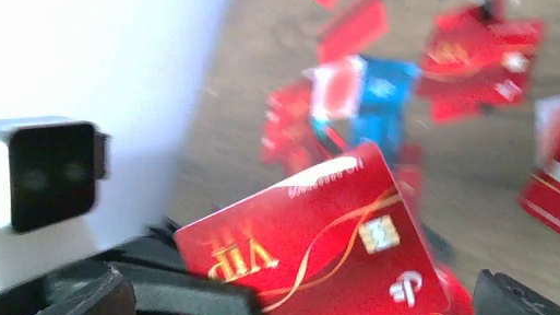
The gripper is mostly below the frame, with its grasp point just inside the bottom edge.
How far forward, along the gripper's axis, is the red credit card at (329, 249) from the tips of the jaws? Around 39 mm
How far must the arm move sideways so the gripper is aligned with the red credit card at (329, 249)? Right 8 mm
